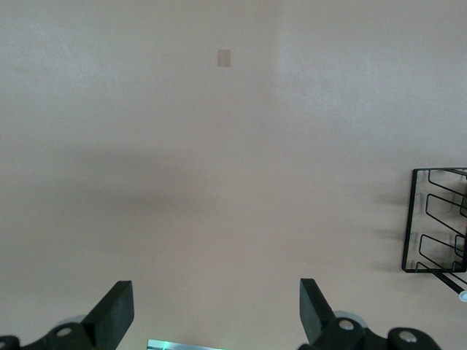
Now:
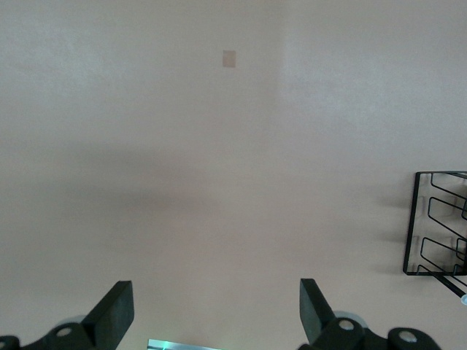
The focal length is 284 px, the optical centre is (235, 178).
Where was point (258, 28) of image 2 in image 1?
[253, 26]
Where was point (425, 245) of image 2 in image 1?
[424, 242]
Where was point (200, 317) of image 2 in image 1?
[199, 317]
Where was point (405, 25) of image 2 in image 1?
[400, 22]
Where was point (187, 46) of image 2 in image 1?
[182, 46]
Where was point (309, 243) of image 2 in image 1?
[307, 242]
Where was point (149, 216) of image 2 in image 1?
[146, 217]
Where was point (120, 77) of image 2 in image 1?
[116, 78]
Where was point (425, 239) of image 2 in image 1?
[423, 236]
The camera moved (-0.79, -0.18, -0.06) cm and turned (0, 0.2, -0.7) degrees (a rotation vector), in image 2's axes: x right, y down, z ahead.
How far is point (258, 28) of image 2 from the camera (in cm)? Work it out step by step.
In image 1: (253, 26)
Lens distortion: small
Without the rotation = (253, 26) rotated by (0, -0.2, 0.7) degrees = (254, 26)
Parallax in x = 254 - 258 = -4 px, too small to triangulate
Depth: about 51.0 cm
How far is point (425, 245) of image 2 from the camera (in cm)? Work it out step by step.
In image 1: (424, 242)
Lens distortion: small
Without the rotation = (424, 242) rotated by (0, -0.2, 0.7) degrees = (422, 244)
Parallax in x = 422 - 425 = -3 px, too small to triangulate
Depth: about 59.6 cm
